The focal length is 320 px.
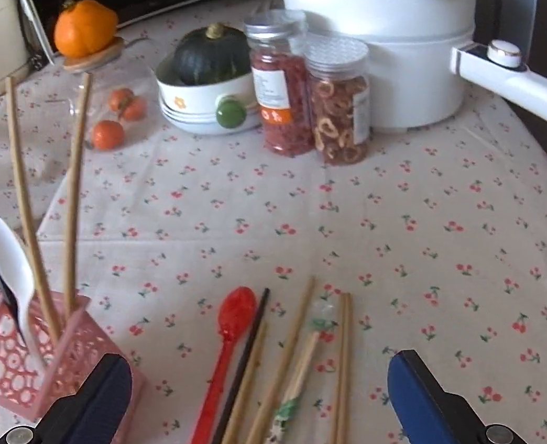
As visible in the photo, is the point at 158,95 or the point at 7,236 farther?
the point at 158,95

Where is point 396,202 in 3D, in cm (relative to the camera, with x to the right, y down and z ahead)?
(11.6, -1.9, 35.1)

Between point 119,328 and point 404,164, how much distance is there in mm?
316

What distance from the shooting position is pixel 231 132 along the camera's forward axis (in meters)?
0.457

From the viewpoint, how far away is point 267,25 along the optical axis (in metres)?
0.320

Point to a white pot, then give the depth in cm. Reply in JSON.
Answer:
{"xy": [385, 31], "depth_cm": 32.4}

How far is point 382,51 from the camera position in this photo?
33.8cm

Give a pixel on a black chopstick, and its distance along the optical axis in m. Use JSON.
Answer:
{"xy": [228, 400], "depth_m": 0.240}

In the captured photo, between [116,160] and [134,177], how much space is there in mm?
55

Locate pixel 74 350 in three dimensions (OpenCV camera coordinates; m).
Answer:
(-0.108, 0.068, 0.182)

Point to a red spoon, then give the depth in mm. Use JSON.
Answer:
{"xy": [218, 376], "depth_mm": 254}

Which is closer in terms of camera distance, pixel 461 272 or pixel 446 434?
pixel 446 434

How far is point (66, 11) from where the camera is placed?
367mm

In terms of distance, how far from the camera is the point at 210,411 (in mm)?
236

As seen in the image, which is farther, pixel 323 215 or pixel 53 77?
pixel 53 77

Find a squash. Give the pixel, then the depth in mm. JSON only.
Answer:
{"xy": [207, 73], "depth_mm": 420}

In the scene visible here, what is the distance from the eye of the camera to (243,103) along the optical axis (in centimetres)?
40.7

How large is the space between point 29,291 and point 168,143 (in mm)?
303

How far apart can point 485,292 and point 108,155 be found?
0.452m

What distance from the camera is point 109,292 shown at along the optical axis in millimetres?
318

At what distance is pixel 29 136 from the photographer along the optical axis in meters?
0.557
